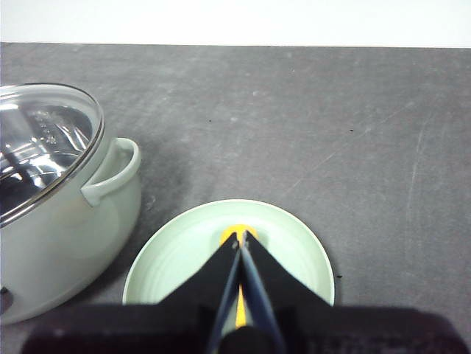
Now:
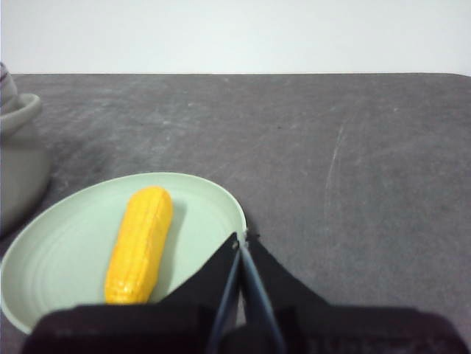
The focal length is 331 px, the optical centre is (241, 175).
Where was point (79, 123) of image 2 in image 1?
[149, 118]
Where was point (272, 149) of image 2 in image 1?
[346, 162]
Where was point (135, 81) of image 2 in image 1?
[194, 57]
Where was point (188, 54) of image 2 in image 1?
[248, 24]
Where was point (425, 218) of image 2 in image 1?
out of view
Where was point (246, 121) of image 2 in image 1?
[315, 120]
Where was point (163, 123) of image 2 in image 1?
[231, 120]
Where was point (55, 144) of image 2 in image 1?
hidden
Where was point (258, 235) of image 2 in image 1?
[340, 276]
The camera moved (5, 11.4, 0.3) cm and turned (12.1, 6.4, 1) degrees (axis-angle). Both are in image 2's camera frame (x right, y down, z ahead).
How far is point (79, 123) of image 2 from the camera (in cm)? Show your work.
Match in image 1: (149, 118)
Lens distortion: small
Corrected for the turn = (149, 118) rotated by (-12.1, -6.4, -1) degrees = (109, 190)
Disparity in y = 190 - 123 = 67 px
Pixels from centre = 190 - 175 = 15 px
Depth = (focal length * move down - pixels from centre * move ahead) / disparity = (331 * 11.4 - 15 * 0.3) / 67 = (3773.4 - 4.5) / 67 = 3768.9 / 67 = 56.3 cm
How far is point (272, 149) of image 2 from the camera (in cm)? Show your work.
Match in image 1: (346, 162)
Lens distortion: small
Corrected for the turn = (346, 162) rotated by (-12.1, -6.4, -1) degrees = (308, 230)
Disparity in y = 230 - 149 = 81 px
Pixels from centre = 230 - 175 = 55 px
Depth = (focal length * move down - pixels from centre * move ahead) / disparity = (331 * 11.4 - 55 * 0.3) / 81 = (3773.4 - 16.5) / 81 = 3756.9 / 81 = 46.4 cm
